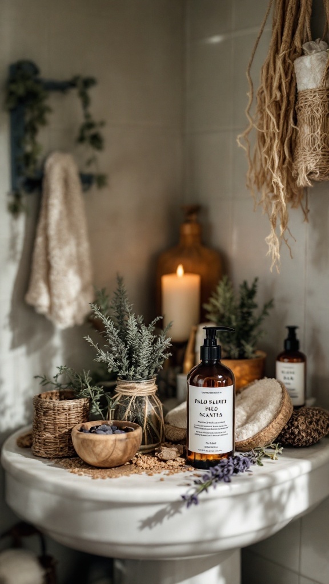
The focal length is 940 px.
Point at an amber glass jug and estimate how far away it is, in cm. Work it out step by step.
Location: (190, 259)
Opposite edges: (190, 205), (201, 320)
Span in the image = sqrt((201 - 190)**2 + (320 - 205)**2) = 116 px
Actual span ~ 21.8 cm
Depth = focal length * actual span / span in the image = 940 * 21.8 / 116 = 176.7 cm
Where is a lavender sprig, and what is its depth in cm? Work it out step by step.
Location: (228, 470)
Opposite edges: (181, 496), (277, 443)
Span in the image = sqrt((277 - 181)**2 + (496 - 443)**2) = 110 px
Actual span ~ 15.3 cm
Depth = focal length * actual span / span in the image = 940 * 15.3 / 110 = 130.7 cm
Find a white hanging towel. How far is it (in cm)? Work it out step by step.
Location: (62, 248)
Opposite edges: (62, 153), (62, 327)
Span in the image = 327 - 153 = 174 px
Actual span ~ 30.2 cm
Depth = focal length * actual span / span in the image = 940 * 30.2 / 174 = 163.1 cm
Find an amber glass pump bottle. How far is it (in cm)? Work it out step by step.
Location: (209, 406)
Opposite edges: (207, 467), (213, 326)
Span in the image = sqrt((213 - 207)**2 + (467 - 326)**2) = 141 px
Actual span ~ 20.0 cm
Depth = focal length * actual span / span in the image = 940 * 20.0 / 141 = 133.3 cm
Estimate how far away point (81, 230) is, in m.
1.673
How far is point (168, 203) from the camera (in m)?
1.863
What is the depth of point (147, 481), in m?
1.309
